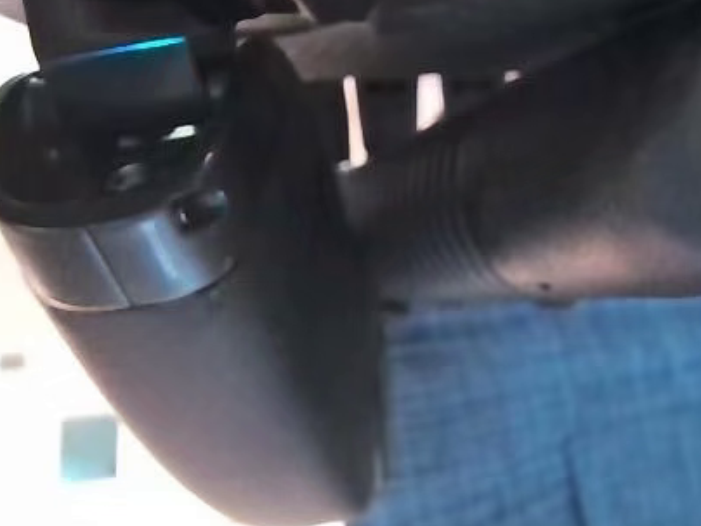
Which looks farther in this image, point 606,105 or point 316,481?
point 316,481

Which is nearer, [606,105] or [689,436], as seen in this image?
[606,105]

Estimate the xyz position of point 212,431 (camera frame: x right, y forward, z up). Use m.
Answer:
(-0.018, 0.073, -0.022)

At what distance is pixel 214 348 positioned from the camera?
6.4 cm

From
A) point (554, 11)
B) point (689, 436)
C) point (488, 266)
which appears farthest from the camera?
point (689, 436)

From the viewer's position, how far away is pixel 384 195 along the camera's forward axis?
8.8 cm

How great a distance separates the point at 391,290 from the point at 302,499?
0.036 m

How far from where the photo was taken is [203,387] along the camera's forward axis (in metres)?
0.068

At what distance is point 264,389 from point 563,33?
0.058 meters

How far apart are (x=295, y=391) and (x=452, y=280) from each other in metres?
0.030

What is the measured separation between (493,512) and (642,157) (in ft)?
0.483

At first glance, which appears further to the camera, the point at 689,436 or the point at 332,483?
the point at 689,436

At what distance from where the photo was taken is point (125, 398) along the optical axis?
0.070 meters

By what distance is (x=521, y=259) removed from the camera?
71 mm

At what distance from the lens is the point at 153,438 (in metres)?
0.075

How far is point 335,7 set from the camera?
0.190ft

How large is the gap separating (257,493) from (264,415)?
1.6 cm

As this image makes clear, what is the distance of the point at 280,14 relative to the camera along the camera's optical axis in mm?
68

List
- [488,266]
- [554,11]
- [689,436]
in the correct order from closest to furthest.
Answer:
[554,11] → [488,266] → [689,436]

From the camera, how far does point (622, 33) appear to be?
57mm

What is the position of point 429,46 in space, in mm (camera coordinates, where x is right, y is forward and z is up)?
(10, 66, 29)

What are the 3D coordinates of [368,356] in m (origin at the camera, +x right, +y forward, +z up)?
(0.003, 0.085, -0.015)

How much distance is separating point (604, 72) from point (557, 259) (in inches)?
0.95
